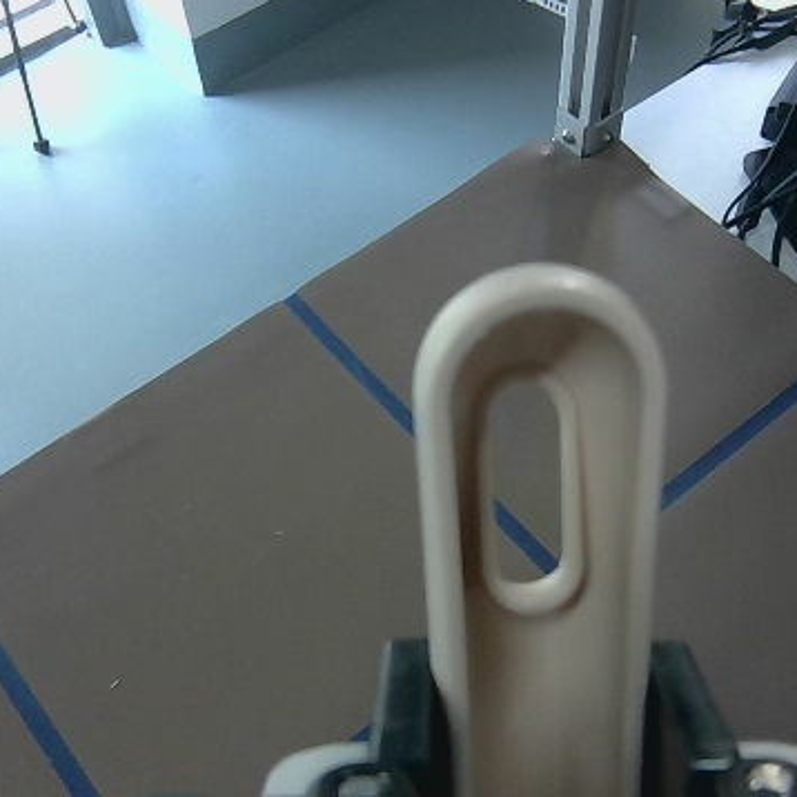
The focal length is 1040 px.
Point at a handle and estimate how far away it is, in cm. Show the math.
Pixel: (539, 662)
Endpoints: (430, 618), (648, 618)
Apparent size = 648 - 430 = 218 px
Physical size ≈ 2.9 cm
Depth = focal length · physical size / apparent size = 1040 · 2.9 / 218 = 13.8 cm
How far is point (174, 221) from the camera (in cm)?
171.0
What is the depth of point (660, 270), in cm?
62.2
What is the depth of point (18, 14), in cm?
189.7
